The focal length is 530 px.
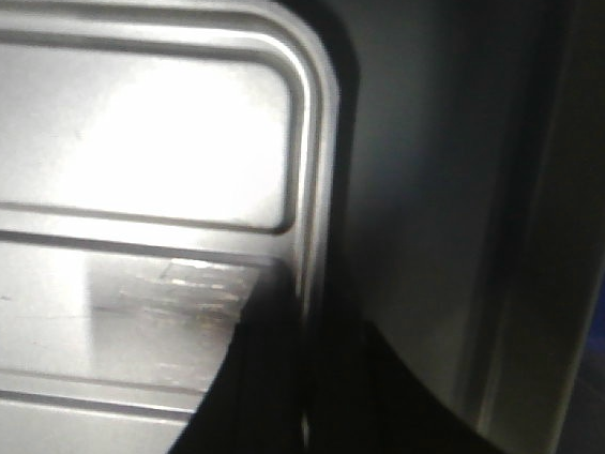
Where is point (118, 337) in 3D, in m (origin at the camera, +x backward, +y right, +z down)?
(-0.137, -0.047, 0.029)

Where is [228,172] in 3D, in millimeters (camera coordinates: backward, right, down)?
(-120, -17, -12)

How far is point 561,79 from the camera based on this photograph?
10.4cm

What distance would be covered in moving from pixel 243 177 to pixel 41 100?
0.05 metres

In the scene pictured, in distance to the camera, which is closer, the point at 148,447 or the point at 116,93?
the point at 116,93

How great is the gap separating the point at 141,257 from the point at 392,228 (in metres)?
0.06

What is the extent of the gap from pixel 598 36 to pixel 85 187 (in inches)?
4.36

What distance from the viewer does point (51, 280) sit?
13.3 cm

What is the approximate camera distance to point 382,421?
7.7cm

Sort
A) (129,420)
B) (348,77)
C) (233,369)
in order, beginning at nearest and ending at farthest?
(233,369), (348,77), (129,420)

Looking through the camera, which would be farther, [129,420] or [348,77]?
[129,420]

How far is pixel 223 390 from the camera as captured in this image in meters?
0.09

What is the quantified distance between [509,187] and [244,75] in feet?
0.21

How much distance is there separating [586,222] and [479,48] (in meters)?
0.04

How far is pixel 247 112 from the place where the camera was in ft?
0.38

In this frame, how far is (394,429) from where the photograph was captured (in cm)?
7.4

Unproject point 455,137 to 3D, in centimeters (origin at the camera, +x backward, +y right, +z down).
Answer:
(-11.8, 3.4, -2.0)

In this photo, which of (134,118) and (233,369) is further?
(134,118)

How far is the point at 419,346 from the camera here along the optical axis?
0.13m

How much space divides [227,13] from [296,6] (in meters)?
0.01

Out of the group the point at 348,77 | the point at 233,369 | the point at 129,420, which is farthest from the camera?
the point at 129,420

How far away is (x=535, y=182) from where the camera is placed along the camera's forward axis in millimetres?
110

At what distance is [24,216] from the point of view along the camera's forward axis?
0.418ft
